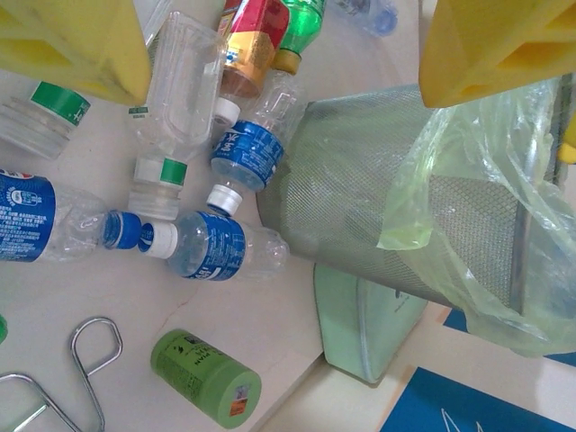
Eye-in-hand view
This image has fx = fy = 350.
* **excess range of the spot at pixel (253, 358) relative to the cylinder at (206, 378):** 16.8 centimeters
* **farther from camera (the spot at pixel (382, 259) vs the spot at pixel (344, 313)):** the spot at pixel (344, 313)
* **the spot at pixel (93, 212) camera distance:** 24.7 centimeters
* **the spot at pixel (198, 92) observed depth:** 28.8 centimeters
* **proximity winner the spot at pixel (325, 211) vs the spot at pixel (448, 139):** the spot at pixel (448, 139)
